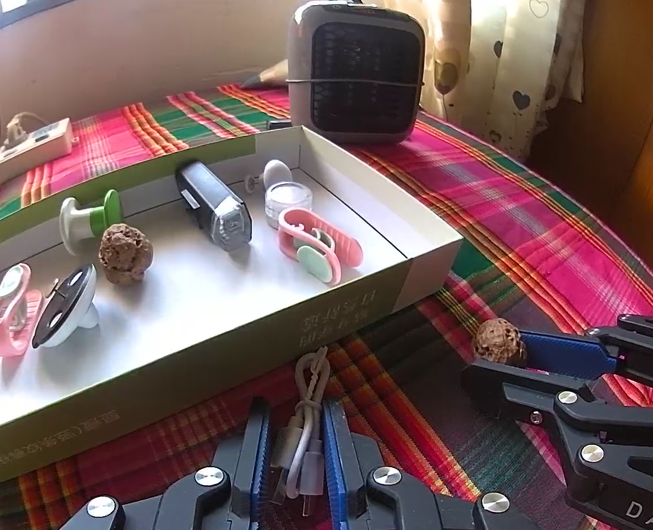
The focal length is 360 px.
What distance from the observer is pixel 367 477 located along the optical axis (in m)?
0.074

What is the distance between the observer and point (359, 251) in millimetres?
175

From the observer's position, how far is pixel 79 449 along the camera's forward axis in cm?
9.3

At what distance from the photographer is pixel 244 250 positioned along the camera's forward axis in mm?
187

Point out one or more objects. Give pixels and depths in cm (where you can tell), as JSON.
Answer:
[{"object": "bike light", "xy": [215, 209], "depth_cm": 17.1}, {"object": "coiled white USB cable", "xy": [304, 433]}, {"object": "grey heater", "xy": [356, 82], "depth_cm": 26.8}, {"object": "green-and-white box", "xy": [180, 387], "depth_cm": 10.6}]

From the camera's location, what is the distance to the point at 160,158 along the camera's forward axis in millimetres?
195

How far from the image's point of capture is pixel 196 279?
0.548 ft

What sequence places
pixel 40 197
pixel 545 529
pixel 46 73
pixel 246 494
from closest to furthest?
pixel 246 494
pixel 545 529
pixel 40 197
pixel 46 73

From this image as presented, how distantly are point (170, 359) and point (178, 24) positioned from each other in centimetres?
55.8

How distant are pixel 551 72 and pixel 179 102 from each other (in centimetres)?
85.1

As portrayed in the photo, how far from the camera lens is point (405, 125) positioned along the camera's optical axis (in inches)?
11.84

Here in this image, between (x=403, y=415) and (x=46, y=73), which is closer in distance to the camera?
(x=403, y=415)

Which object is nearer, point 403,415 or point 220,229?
point 403,415

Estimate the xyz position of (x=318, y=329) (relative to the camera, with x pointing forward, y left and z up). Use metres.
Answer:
(0.132, 0.003, -0.024)

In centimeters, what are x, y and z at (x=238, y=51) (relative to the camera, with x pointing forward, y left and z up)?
(50.8, 13.5, 36.6)

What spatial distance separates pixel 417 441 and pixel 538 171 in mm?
1016

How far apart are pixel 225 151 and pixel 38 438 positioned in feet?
0.637

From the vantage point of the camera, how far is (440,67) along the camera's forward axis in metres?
0.441
